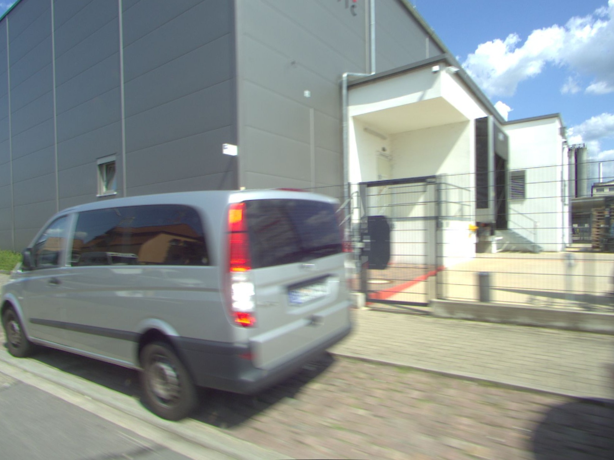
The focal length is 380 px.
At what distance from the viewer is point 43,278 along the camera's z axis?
14.3 ft

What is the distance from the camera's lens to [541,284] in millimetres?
7923

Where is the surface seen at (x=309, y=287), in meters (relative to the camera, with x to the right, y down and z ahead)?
(0.02, 0.48, 3.26)

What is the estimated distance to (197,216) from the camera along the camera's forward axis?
300cm

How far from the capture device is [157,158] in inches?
415

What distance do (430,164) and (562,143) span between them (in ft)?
22.0

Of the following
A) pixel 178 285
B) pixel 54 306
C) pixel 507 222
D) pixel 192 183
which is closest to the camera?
pixel 178 285

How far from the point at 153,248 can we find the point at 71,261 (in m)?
1.00

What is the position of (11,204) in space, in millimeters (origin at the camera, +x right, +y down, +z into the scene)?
(-13824, -1120, 18228)

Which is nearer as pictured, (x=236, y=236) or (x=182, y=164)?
(x=236, y=236)

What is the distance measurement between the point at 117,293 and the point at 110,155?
10099 millimetres

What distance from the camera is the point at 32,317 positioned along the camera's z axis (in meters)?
4.59

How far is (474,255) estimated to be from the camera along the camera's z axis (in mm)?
12875

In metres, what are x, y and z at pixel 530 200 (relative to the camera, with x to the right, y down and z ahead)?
(9.54, -1.19, 15.71)

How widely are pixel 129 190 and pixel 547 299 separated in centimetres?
1102

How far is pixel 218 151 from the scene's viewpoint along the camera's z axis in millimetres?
8995

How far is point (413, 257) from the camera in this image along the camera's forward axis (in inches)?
425

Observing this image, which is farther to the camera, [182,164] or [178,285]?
[182,164]

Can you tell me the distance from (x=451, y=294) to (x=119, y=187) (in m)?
10.0

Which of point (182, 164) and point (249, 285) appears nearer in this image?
point (249, 285)

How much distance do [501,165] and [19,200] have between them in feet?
68.7

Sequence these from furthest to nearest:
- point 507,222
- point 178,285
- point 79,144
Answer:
point 507,222
point 79,144
point 178,285

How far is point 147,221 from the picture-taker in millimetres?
4834
